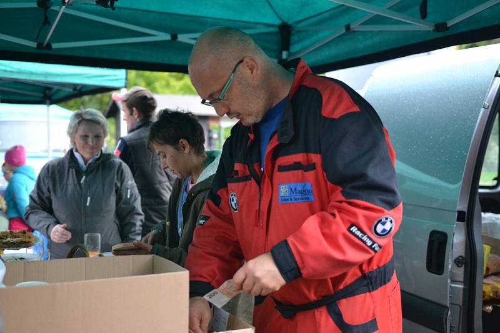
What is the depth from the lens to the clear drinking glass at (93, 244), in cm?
329.5
